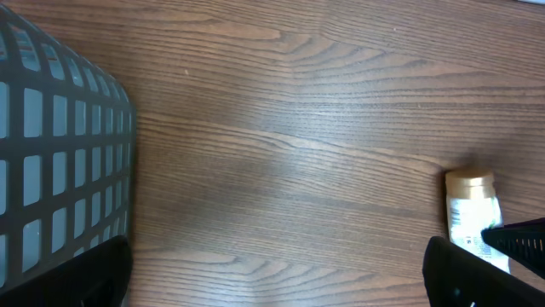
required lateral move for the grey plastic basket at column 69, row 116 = left
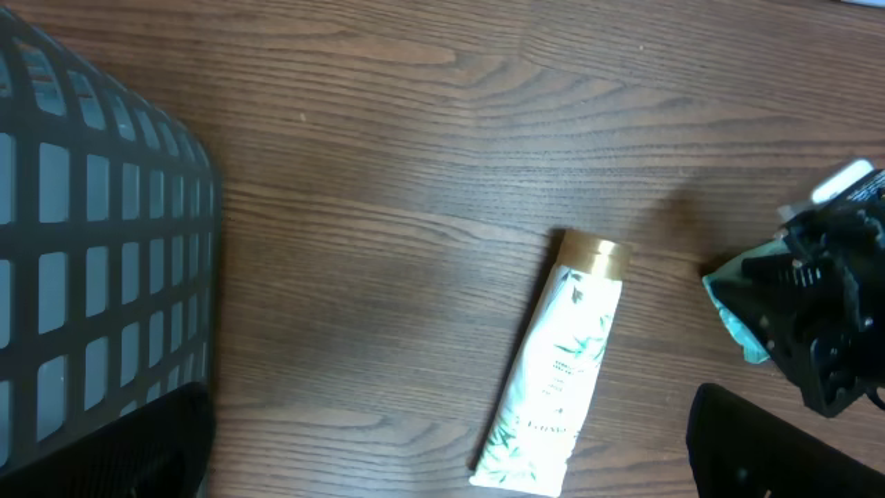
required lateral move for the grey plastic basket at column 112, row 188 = left
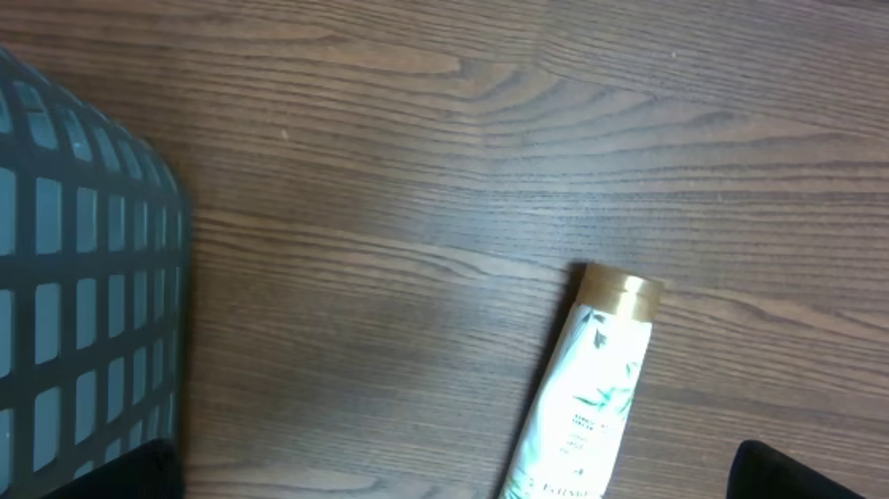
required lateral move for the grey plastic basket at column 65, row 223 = left
